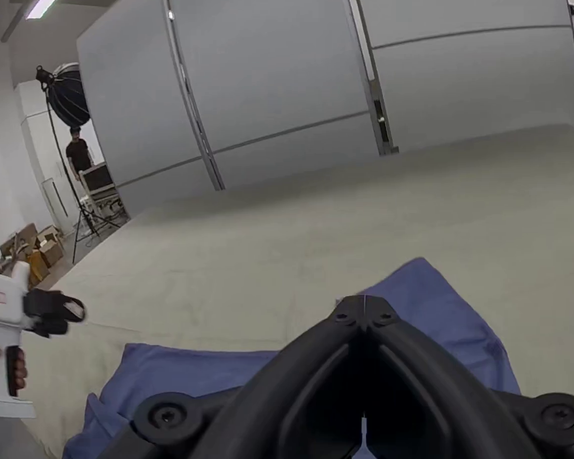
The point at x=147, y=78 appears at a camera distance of 1.52 metres.
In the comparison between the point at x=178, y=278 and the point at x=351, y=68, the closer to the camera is the point at x=178, y=278.
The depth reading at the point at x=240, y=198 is 1.09 metres.
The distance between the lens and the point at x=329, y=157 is 1.47 metres.
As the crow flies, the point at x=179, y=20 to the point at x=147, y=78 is 0.41 metres.
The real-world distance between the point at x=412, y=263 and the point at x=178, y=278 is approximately 0.54 metres.
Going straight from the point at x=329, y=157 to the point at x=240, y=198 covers 0.62 metres.
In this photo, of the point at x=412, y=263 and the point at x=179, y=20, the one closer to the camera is the point at x=412, y=263.
